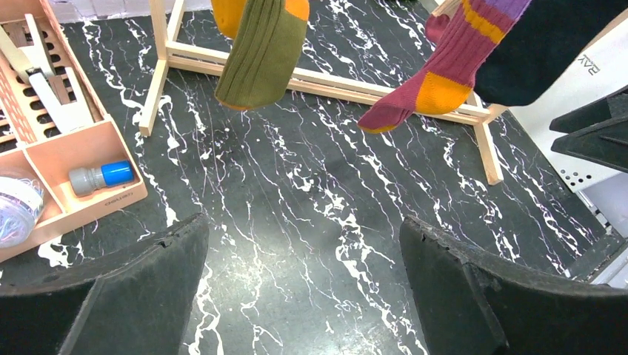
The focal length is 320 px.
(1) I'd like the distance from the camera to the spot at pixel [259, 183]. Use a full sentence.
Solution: The depth of the spot at pixel [259, 183] is 18.2 inches.
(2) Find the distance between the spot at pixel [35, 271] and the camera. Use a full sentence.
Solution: Relative to the camera, the spot at pixel [35, 271] sits at a depth of 13.5 inches.
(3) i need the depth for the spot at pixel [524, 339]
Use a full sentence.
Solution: Seen from the camera, the spot at pixel [524, 339] lies at a depth of 2.5 inches.
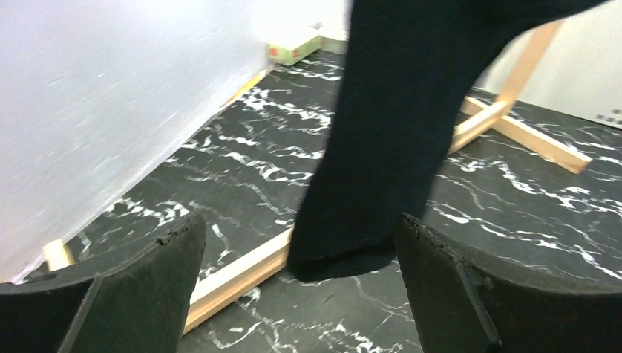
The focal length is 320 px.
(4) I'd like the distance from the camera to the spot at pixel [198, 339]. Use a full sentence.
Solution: The depth of the spot at pixel [198, 339] is 10.3 inches.
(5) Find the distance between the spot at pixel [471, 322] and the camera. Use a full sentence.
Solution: Relative to the camera, the spot at pixel [471, 322] sits at a depth of 3.1 inches.
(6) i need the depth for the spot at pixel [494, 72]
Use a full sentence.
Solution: Seen from the camera, the spot at pixel [494, 72] lies at a depth of 23.4 inches.
